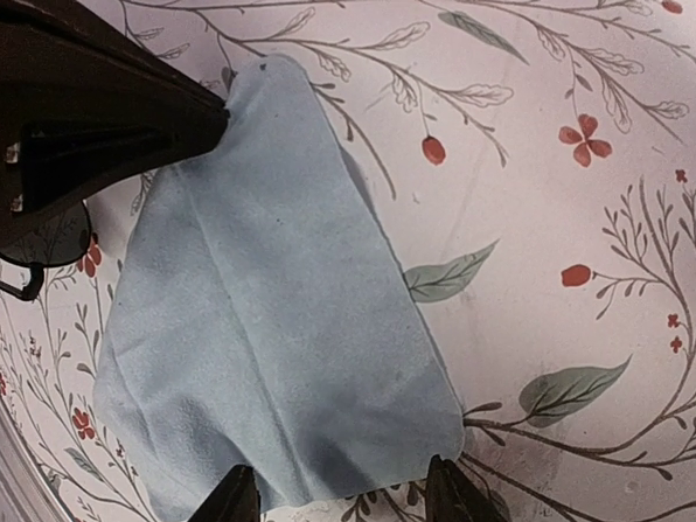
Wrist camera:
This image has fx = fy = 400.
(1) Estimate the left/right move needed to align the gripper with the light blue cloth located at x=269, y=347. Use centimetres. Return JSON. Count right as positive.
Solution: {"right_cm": -2.1}
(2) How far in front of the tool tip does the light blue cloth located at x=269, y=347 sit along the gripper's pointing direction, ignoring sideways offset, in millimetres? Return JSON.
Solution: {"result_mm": 31}
